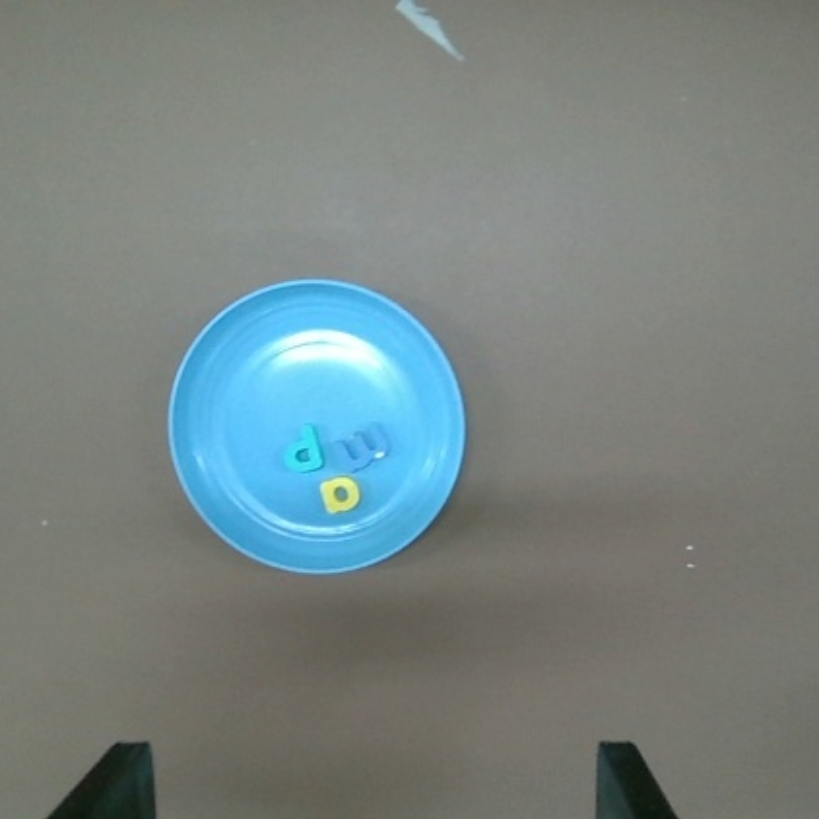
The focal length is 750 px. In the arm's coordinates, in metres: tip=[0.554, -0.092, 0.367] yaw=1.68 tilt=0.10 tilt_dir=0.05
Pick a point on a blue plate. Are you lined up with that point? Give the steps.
Blue plate: at (317, 422)
Where the gripper would land: (413, 463)
Gap right in the image ≈ -0.065 m
Gap up in the image ≈ 0.029 m
Image right, in the arm's axes = (cos(yaw), sin(yaw)) = (cos(1.68), sin(1.68)) = (-0.109, 0.994)
Image up, in the arm's axes = (-sin(yaw), cos(yaw)) = (-0.994, -0.109)
Move = gap right * image right + gap up * image up = -0.065 * (-0.109, 0.994) + 0.029 * (-0.994, -0.109) = (-0.022, -0.068) m
New position = tip + move = (0.554, -0.092) + (-0.022, -0.068) = (0.532, -0.160) m
Distance to move = sqrt((-0.022)^2 + (-0.068)^2) = 0.071 m
Lined up (within 0.02 m)? 0.071 >= 0.02, so no
